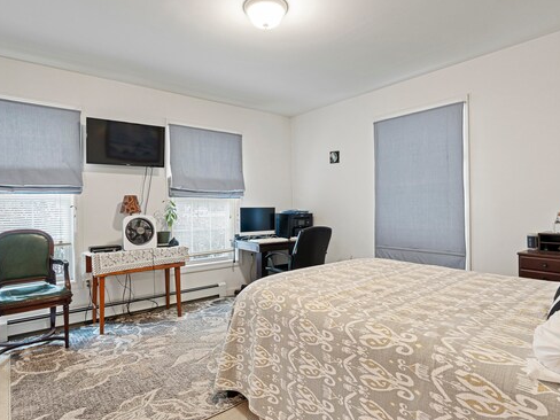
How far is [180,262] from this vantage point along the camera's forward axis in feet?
12.1

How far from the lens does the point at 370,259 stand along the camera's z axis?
9.13ft

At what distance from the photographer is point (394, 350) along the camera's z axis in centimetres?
123

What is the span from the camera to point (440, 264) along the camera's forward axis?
137 inches

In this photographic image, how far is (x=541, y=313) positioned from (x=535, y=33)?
253 centimetres

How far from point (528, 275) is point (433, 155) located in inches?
59.0

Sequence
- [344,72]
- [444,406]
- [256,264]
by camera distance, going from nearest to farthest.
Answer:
[444,406], [344,72], [256,264]

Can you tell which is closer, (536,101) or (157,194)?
(536,101)

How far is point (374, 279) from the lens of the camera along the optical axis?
210 cm

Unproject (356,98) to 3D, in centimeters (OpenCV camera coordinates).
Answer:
(101, -148, 432)

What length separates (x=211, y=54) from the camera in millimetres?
3088

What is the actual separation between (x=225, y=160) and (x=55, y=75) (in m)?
2.05

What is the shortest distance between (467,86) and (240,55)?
7.44 ft

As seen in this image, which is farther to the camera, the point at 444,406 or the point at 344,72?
the point at 344,72

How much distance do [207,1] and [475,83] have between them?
2607 millimetres

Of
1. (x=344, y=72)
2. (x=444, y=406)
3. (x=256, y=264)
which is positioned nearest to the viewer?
(x=444, y=406)

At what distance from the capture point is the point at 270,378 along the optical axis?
5.58 ft

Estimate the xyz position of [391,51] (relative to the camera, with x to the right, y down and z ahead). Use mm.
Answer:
(1045, -1485, 3042)

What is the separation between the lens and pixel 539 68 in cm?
280

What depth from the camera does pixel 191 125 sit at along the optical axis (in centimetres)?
423

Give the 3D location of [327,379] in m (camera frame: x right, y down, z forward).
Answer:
(0.21, 0.73, 1.43)

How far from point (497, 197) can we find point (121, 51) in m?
3.77

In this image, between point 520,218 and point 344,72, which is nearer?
point 520,218
